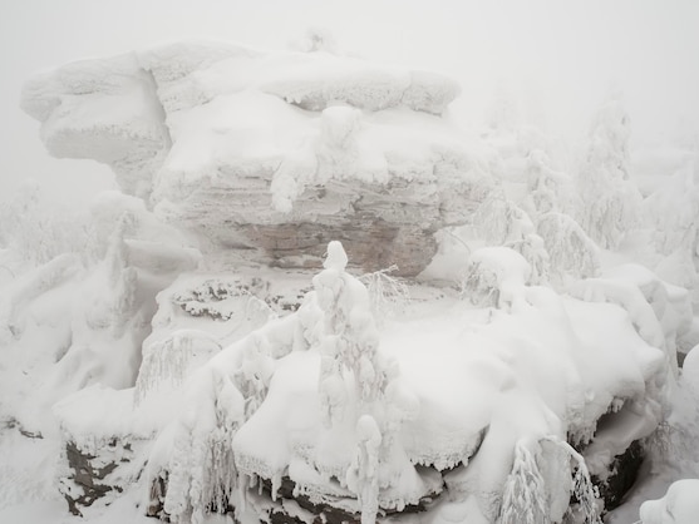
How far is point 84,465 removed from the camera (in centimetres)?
833

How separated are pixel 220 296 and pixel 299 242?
8.21 feet

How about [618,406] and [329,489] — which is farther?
[618,406]

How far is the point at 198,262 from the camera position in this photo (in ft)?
44.5

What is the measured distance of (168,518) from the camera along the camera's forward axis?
743 cm

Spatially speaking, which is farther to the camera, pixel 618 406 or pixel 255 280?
pixel 255 280

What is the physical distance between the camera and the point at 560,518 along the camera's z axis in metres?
5.96

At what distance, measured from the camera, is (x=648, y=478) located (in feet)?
28.8

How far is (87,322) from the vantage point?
13107mm

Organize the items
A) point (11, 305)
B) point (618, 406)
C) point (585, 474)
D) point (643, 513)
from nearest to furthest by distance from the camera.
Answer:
1. point (643, 513)
2. point (585, 474)
3. point (618, 406)
4. point (11, 305)

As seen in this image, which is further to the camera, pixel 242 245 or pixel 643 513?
pixel 242 245

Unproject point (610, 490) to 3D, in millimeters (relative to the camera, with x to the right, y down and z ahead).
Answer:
(4505, 3955, 7936)

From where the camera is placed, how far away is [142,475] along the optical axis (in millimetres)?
7834

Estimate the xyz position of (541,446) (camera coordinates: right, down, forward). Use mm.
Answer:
(2471, 2384, 5889)

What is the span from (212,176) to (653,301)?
1175 cm

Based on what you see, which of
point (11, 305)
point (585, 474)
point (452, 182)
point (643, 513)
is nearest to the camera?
point (643, 513)

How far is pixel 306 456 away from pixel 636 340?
7.26 metres

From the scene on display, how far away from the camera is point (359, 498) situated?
5.16 metres

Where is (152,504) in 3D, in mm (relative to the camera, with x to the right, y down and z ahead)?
(-3243, 3991, 7286)

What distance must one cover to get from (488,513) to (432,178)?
6763mm

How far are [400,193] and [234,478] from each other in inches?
273

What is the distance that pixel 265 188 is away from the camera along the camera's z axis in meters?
10.2

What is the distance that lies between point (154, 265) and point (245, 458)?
33.9 ft
